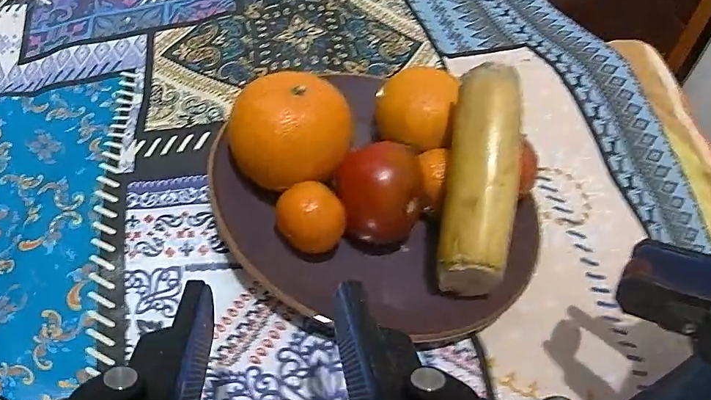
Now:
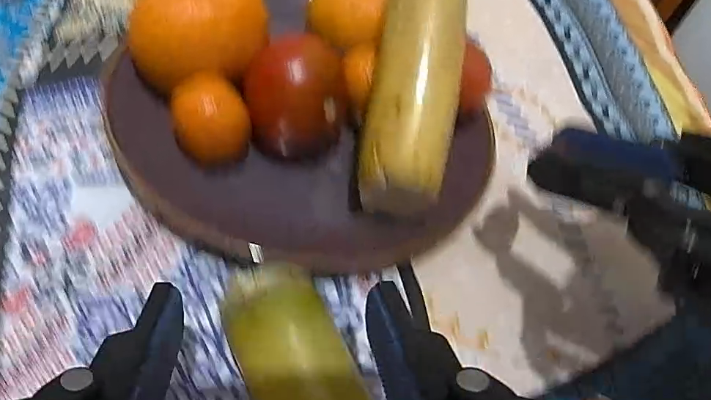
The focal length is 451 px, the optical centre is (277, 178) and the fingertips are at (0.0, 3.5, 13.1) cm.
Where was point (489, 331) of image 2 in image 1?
[539, 381]
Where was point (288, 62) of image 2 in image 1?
[377, 166]
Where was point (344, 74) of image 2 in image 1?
[421, 174]
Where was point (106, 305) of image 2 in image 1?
[226, 377]
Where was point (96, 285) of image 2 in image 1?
[216, 359]
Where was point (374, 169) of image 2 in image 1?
[453, 259]
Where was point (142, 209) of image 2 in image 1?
[253, 293]
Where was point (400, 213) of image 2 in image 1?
[471, 292]
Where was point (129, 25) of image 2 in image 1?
[223, 123]
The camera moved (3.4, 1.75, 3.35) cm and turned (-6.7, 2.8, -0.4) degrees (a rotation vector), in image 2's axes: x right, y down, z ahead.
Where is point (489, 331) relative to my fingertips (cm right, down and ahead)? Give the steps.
Same point in image 1: (539, 381)
Lens distortion: too large to triangulate
Depth by eye ≈ 16.8 cm
Right of the camera ≈ 9.0 cm
Down from the camera ≈ 6.5 cm
Offset = (right, down, depth) - fingertips = (9.0, 6.5, 16.8) - (0.0, 3.5, 13.1) = (9.0, 3.0, 3.7) cm
Between the fingers? no
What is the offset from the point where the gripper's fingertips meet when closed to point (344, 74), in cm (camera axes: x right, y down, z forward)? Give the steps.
Same point in image 1: (421, 174)
Lens distortion: too large to triangulate
Depth by eye ≈ 18.9 cm
Right of the camera ≈ 2.9 cm
Down from the camera ≈ -4.5 cm
Offset = (right, down, depth) - fingertips = (2.9, -4.5, 18.9) - (0.0, 3.5, 13.1) = (2.9, -8.0, 5.8) cm
Between the fingers? no
